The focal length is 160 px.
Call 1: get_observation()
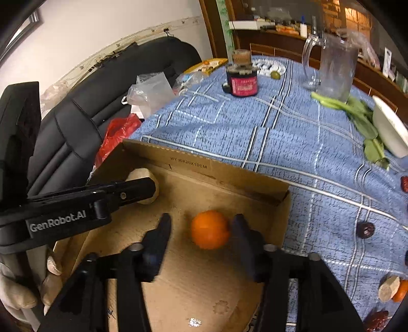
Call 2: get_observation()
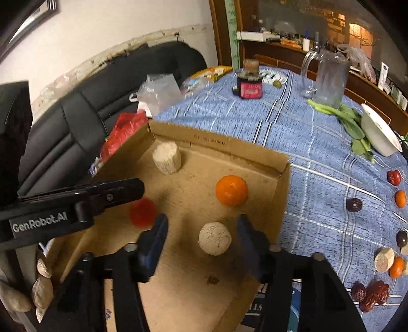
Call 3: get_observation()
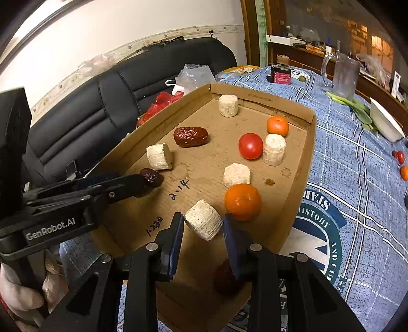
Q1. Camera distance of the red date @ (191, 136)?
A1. 194 millimetres

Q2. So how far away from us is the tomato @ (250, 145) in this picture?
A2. 167 millimetres

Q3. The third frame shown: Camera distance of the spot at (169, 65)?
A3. 839 millimetres

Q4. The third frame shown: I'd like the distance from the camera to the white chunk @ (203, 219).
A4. 112 millimetres

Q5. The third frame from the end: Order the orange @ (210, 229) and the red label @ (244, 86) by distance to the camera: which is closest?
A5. The orange

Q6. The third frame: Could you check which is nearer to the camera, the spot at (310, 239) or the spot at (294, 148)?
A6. The spot at (310, 239)

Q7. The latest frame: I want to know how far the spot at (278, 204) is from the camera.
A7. 145 millimetres

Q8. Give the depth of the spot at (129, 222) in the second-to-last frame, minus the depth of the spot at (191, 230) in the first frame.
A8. 37 millimetres

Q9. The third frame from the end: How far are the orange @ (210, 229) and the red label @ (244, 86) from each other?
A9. 244 millimetres

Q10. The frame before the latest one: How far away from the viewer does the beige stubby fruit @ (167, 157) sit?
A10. 177 millimetres

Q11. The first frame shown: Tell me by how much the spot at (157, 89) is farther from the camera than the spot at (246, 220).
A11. 408 millimetres

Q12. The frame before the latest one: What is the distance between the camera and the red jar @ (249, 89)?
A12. 283 millimetres

